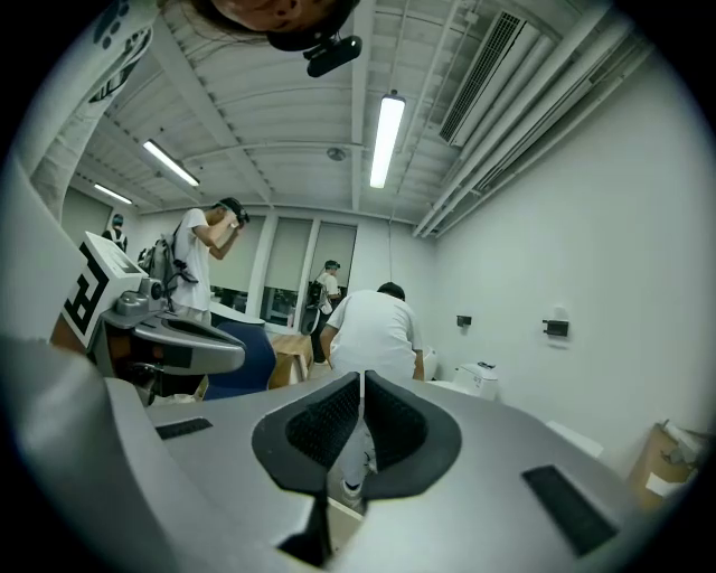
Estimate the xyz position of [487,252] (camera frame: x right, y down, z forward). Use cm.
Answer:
(150.8, -45.2, 176.7)

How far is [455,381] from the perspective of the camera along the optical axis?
4.742ft

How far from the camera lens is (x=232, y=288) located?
10.365 ft

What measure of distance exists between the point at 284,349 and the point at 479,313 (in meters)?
2.08

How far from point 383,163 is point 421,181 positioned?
0.89 m

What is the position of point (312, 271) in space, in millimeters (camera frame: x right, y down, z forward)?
(-992, -367, 3330)

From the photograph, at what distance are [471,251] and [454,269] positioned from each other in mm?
452

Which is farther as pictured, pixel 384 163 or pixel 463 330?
pixel 463 330

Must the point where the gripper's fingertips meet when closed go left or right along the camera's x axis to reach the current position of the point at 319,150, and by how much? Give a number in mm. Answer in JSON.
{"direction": "left", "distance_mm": 589}

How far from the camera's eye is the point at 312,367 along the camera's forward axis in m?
2.52

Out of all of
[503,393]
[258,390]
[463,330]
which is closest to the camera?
[258,390]

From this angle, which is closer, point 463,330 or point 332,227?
point 463,330

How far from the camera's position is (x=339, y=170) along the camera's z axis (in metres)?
2.33

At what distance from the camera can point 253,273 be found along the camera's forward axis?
3.17 m

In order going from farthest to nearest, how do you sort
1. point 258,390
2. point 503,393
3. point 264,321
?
point 264,321 → point 503,393 → point 258,390

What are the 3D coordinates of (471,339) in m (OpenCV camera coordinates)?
(1.342, 0.613, 1.845)

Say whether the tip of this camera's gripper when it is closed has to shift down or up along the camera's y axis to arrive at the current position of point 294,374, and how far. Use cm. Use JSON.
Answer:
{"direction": "down", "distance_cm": 56.8}

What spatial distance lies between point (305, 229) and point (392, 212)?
1.82 meters

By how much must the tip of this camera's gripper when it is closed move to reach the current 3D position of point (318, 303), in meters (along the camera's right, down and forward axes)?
(-0.701, 0.175, 2.586)

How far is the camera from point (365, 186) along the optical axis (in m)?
2.62

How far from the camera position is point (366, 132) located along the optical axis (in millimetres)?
1597

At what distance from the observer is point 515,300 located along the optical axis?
1.29 m

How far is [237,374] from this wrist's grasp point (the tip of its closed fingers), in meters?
1.19

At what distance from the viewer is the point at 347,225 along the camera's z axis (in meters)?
3.42

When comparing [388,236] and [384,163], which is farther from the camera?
[388,236]

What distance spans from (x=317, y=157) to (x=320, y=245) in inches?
65.95

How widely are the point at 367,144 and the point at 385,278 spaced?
2.21 meters
